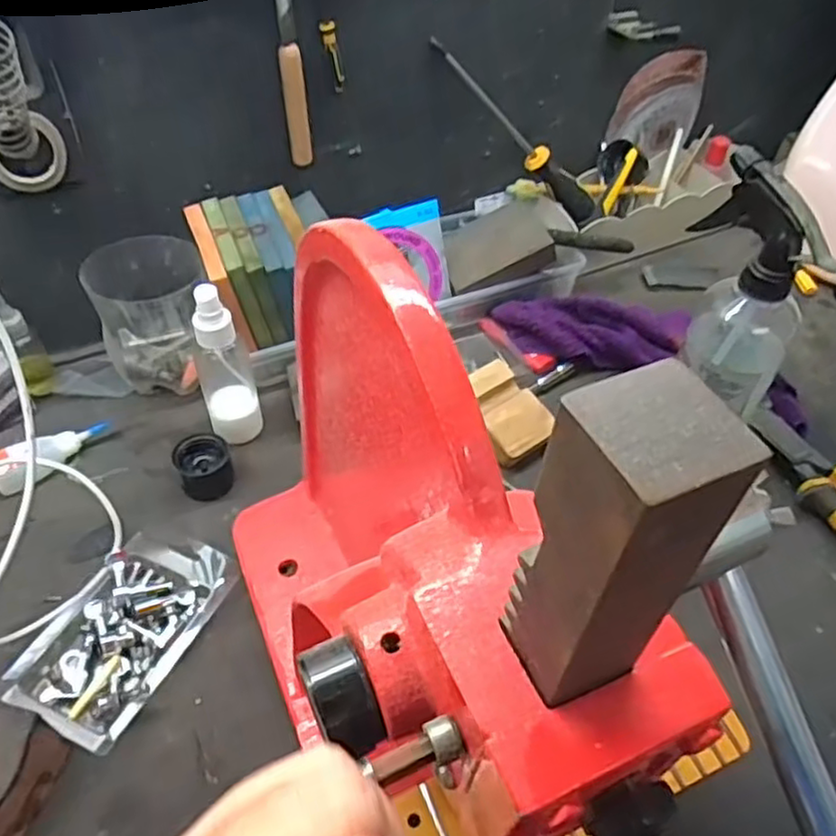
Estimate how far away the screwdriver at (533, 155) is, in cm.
65.4
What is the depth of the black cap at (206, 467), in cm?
53.2
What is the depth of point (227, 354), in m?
0.509
